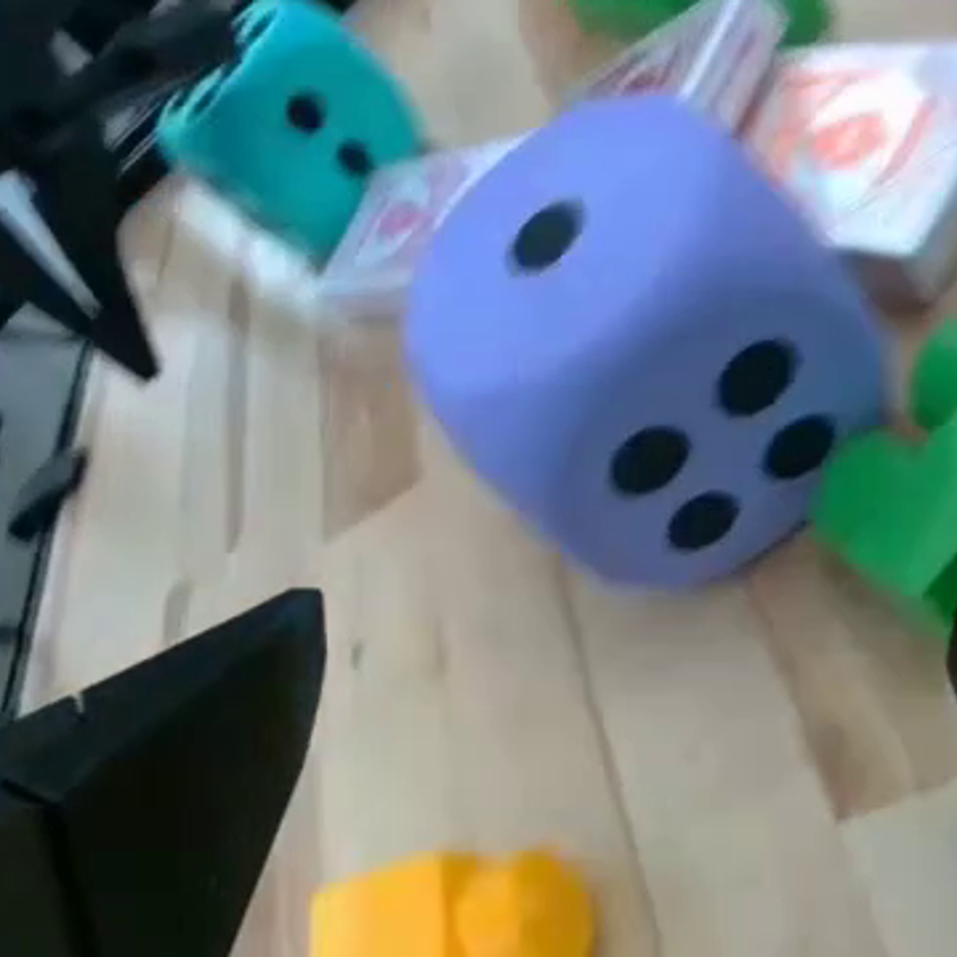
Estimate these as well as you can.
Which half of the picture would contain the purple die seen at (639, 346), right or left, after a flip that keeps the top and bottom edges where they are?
left
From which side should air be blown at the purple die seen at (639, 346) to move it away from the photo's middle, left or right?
left
